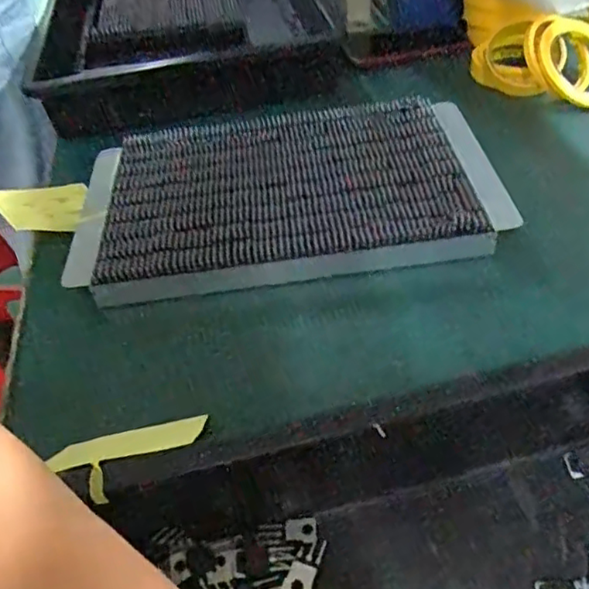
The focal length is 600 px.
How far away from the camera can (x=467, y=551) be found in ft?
1.082

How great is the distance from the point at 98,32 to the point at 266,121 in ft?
1.560

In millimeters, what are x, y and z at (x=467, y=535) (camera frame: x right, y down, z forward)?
(95, 133, 336)

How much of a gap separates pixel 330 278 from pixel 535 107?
36.4 centimetres

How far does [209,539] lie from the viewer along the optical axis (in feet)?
1.123

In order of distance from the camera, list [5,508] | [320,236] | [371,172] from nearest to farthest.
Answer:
[5,508] → [320,236] → [371,172]

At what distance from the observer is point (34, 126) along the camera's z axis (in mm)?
837

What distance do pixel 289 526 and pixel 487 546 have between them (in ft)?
0.356

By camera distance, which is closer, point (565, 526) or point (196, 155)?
point (565, 526)

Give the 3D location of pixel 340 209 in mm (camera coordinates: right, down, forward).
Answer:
(40, -76, 531)

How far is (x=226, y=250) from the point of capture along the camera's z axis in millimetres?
496

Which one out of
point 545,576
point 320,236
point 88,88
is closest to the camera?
point 545,576

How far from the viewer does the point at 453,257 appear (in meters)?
0.499

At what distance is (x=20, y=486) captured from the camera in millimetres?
251

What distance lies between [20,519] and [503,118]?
0.650 metres

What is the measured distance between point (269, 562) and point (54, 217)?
1.305ft

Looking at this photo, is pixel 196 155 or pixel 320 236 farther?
pixel 196 155

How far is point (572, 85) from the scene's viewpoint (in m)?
0.681

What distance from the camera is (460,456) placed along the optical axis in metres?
0.363

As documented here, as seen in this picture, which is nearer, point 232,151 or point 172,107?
point 232,151

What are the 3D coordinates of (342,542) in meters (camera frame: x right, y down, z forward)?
(0.027, 0.138, 0.339)

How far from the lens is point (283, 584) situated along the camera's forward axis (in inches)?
12.75

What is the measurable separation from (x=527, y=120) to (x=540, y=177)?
77mm
